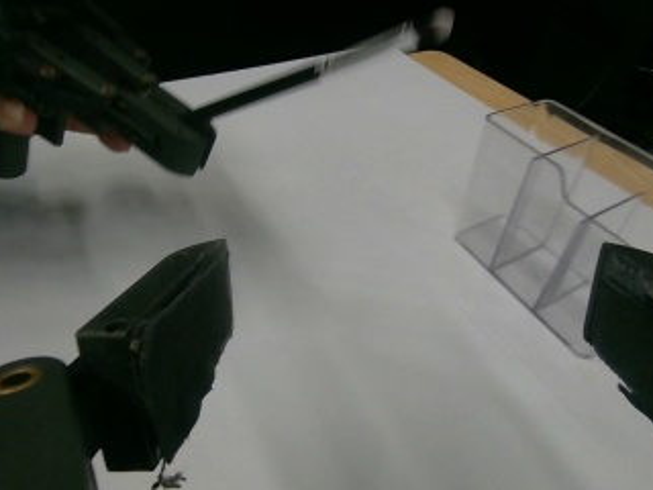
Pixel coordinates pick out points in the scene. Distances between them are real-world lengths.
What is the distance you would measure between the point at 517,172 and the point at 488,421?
0.14 m

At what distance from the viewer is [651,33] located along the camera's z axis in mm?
1280

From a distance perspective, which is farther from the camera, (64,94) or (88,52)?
(88,52)

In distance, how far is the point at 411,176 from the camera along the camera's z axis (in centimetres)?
38.8

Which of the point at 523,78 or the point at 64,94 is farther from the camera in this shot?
the point at 523,78

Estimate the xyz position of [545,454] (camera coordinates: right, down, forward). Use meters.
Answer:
(0.113, 0.108, 0.218)

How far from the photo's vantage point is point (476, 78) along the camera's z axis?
59.2 centimetres

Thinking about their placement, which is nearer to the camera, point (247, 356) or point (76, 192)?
point (247, 356)

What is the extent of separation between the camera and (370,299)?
29.0 cm

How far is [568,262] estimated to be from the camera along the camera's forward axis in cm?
24.1

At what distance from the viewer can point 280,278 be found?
0.991 feet

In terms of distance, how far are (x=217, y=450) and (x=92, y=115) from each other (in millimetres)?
168

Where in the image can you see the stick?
[321, 66]

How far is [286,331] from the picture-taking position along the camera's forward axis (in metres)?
0.27

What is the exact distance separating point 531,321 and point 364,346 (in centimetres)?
11.1

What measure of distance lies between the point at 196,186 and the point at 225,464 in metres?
0.23

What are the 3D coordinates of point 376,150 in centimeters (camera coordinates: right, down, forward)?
(4.8, -9.0, 41.7)

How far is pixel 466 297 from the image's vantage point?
0.957 ft
